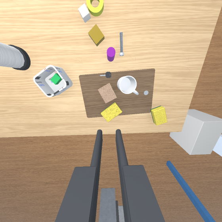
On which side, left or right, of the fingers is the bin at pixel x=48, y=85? left
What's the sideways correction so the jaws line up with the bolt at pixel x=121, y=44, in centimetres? 5.5 centimetres right
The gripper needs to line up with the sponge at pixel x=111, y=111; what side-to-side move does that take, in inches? 0.6 inches right
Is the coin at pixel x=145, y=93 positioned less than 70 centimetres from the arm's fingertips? yes
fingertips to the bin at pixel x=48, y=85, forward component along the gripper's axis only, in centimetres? 32.5 centimetres
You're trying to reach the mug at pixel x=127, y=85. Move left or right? right
